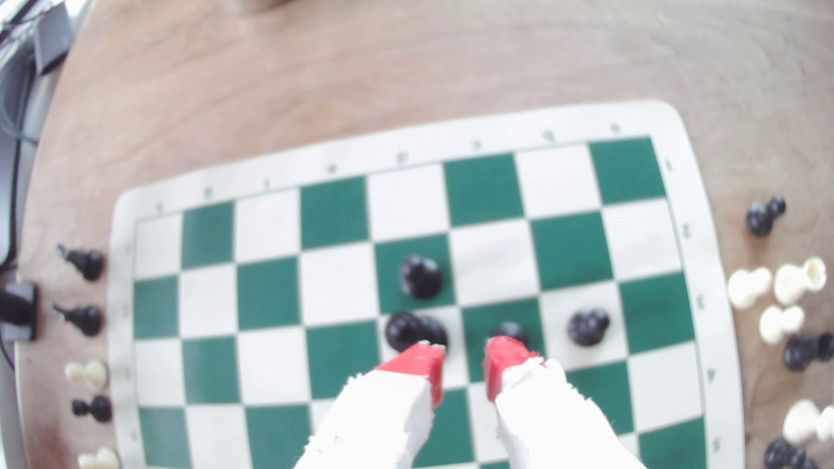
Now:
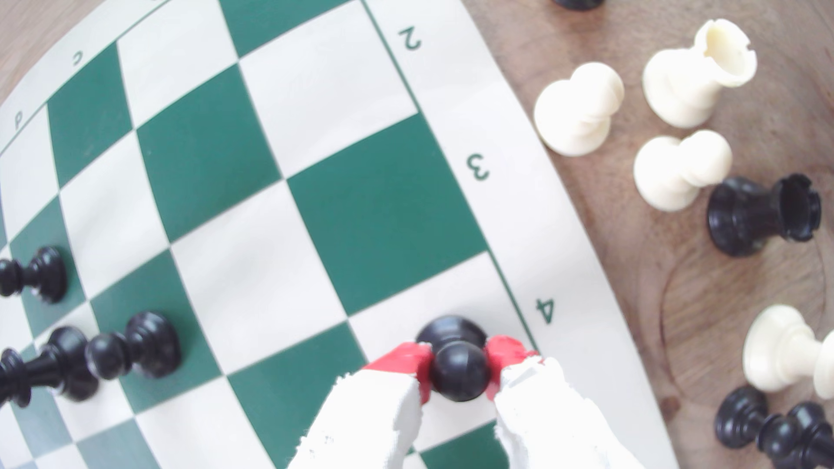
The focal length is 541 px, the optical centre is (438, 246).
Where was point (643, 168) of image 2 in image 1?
[765, 320]
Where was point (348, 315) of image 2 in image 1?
[628, 356]
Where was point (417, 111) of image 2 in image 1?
[681, 268]
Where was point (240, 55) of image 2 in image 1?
[602, 206]
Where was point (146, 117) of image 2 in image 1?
[537, 215]
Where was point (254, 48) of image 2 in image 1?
[611, 206]
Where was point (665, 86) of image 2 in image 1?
[784, 284]
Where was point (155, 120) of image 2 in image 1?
[544, 220]
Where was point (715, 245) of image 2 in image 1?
[784, 363]
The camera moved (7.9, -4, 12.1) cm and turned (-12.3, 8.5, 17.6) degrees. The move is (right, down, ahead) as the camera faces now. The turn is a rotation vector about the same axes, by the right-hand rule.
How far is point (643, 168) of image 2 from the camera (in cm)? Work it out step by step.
Match in image 1: (765, 320)
Lens distortion: too large to triangulate
Depth by eye ≈ 12.2 cm
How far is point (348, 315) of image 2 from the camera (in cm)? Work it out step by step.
Match in image 1: (628, 356)
Lens distortion: too large to triangulate
Depth by eye ≈ 12.5 cm
